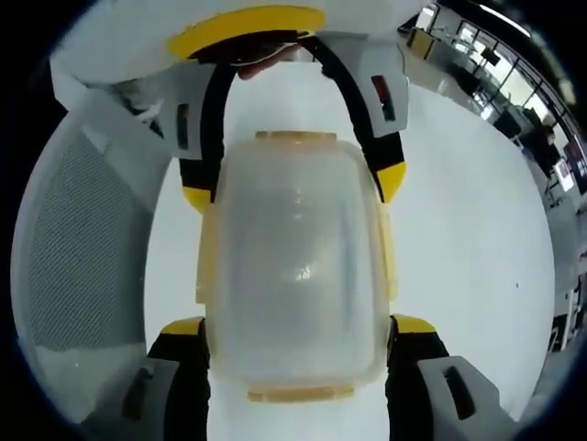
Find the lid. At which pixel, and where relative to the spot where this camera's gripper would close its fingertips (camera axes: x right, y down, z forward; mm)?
[293,266], offset (-13, -21, 38)

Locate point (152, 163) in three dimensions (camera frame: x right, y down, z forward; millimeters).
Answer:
(-190, -83, 197)

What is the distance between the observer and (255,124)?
23.4 centimetres

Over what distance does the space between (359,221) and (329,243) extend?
0.118 ft

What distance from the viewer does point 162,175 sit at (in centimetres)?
21.1

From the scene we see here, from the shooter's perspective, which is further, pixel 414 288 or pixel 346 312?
pixel 414 288

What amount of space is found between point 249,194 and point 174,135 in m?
0.101

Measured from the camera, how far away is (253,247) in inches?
6.61

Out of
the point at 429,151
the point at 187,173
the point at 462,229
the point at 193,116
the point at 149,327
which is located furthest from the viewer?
the point at 429,151

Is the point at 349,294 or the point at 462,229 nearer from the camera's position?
the point at 349,294

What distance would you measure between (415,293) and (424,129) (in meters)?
0.277

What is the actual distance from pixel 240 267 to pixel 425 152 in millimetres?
300

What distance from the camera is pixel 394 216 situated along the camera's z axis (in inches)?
7.81

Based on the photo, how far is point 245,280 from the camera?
0.516 feet

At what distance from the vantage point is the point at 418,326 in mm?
83

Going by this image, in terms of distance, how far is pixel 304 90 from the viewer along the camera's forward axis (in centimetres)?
26.6

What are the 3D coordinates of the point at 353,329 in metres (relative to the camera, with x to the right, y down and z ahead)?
(0.049, 0.088, 0.145)

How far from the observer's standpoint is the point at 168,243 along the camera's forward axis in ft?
0.584
